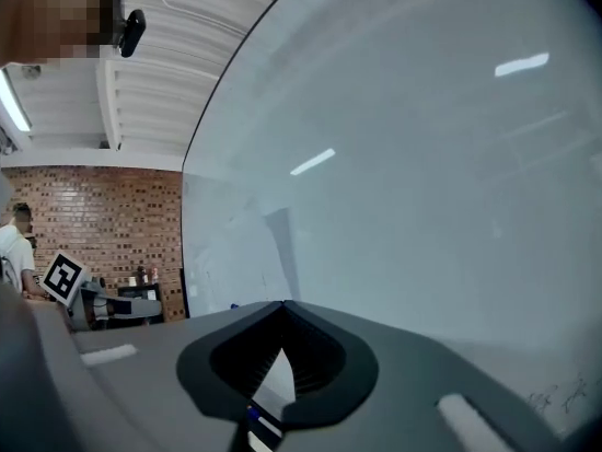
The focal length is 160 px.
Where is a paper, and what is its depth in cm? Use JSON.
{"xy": [284, 241], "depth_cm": 18.3}
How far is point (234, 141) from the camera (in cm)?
29.0
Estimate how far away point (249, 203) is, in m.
0.241
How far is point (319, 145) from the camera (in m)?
0.148
